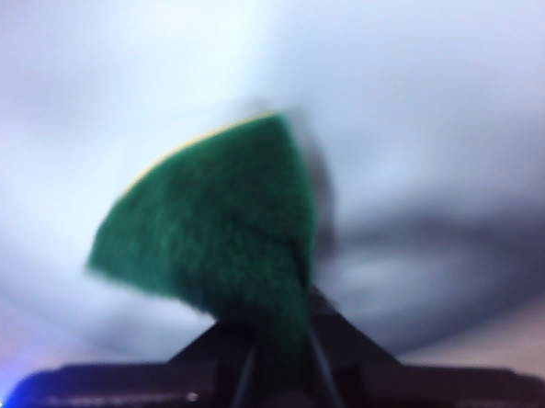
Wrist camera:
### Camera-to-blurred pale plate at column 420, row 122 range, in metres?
0.156

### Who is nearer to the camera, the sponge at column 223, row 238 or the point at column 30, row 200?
sponge at column 223, row 238

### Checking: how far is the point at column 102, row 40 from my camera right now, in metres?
0.149

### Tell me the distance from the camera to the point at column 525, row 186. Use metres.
0.160

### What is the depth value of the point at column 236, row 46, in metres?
0.148

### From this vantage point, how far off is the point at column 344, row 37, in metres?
0.144

